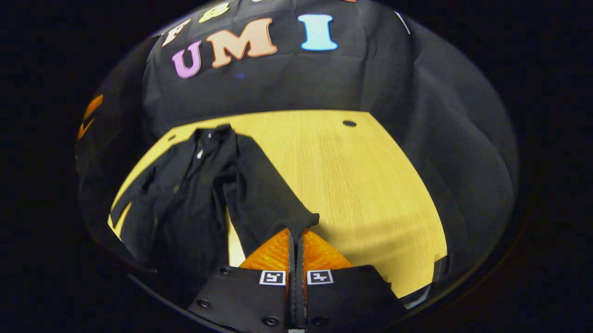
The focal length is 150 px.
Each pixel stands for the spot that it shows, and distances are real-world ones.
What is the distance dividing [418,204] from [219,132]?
628 millimetres

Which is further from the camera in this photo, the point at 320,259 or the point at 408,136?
the point at 408,136

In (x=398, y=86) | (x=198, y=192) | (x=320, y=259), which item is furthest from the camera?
(x=398, y=86)

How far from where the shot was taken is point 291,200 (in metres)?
0.289

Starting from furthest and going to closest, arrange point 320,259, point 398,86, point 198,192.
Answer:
point 398,86 > point 198,192 > point 320,259

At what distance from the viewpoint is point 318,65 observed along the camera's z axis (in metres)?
0.489

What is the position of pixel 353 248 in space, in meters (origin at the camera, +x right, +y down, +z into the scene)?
(0.100, 0.128, 0.218)

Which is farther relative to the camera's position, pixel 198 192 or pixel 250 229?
pixel 198 192

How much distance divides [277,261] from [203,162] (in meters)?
0.418

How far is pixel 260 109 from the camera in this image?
2.339 feet

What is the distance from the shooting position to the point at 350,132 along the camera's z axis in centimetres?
48.2

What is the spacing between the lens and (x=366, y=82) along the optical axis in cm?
50.3

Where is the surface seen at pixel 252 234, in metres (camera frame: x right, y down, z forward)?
(-0.070, 0.104, 0.238)

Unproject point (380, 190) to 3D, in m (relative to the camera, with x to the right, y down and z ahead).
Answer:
(0.197, 0.024, 0.308)

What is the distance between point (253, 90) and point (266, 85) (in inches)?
2.96

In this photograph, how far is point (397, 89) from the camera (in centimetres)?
48.4

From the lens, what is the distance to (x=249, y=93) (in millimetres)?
638

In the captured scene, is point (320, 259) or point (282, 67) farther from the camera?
point (282, 67)

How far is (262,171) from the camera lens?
13.78 inches

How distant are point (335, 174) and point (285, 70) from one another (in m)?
0.603

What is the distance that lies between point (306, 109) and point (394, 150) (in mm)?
476

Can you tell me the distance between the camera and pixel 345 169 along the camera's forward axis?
356 millimetres
